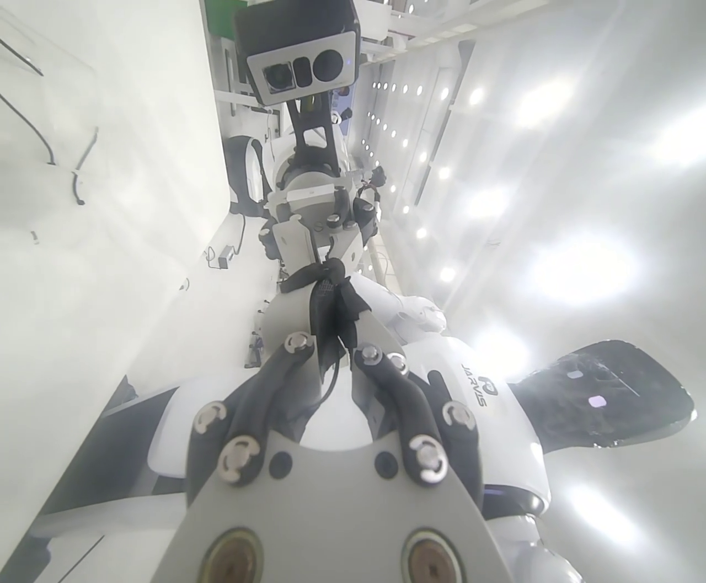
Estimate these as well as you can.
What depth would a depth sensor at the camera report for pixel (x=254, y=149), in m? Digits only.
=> 2.22
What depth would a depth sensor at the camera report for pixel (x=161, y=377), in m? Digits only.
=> 1.53
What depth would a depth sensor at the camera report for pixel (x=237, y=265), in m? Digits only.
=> 2.82
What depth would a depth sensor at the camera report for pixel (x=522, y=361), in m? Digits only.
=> 4.14
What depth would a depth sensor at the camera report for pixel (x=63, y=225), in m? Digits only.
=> 0.25
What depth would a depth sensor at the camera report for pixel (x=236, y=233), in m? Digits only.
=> 2.71
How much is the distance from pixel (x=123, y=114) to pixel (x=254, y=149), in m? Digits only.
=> 2.23
